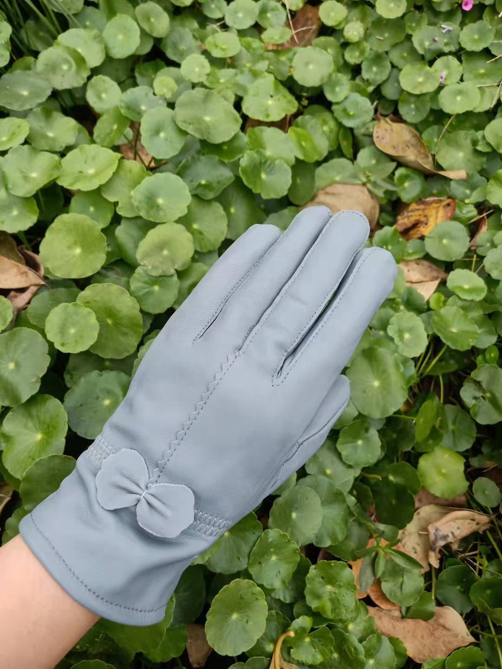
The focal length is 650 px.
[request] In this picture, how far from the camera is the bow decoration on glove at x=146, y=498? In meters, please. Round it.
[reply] 0.32 m.
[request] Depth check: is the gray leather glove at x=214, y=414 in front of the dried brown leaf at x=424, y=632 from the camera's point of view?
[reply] Yep.
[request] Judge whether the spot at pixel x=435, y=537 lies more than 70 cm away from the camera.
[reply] Nope.
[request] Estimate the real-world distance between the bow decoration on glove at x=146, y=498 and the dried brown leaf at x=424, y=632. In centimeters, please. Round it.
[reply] 24 cm.
